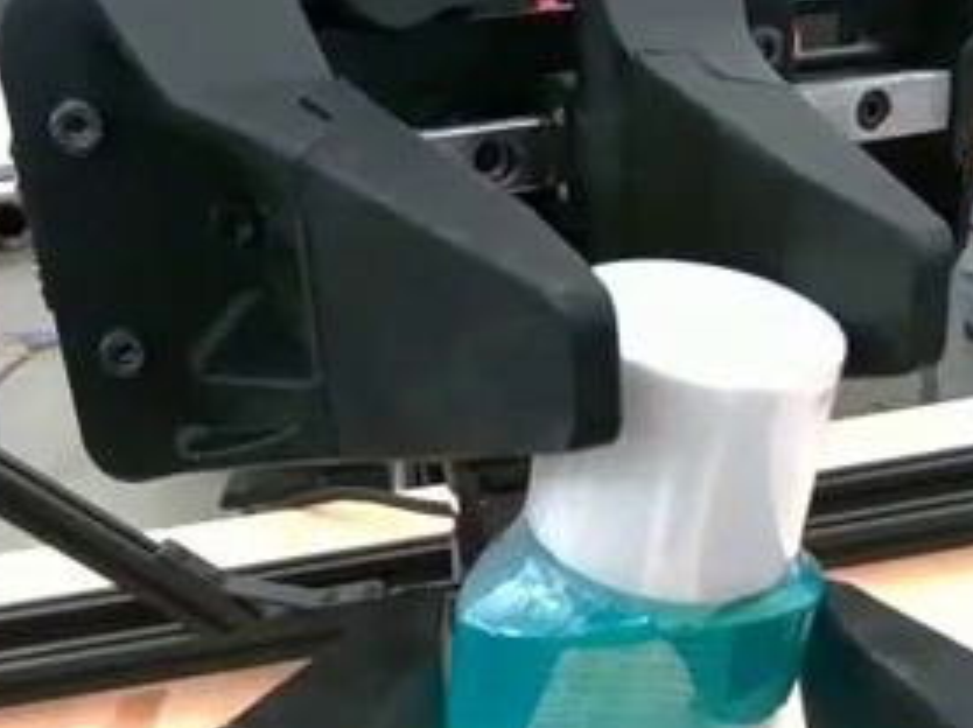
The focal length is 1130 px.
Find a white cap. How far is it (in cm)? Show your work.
Position in the image: (666, 512)
Edge pixels: (645, 598), (721, 271)
Apparent size = √((721 − 645)² + (598 − 271)²) = 336 px
Physical size ≈ 2.9 cm
Distance from the camera = focal length × physical size / apparent size = 1130 × 2.9 / 336 = 9.8 cm
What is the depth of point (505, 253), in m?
0.085
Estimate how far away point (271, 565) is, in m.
0.594
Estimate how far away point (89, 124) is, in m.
0.118
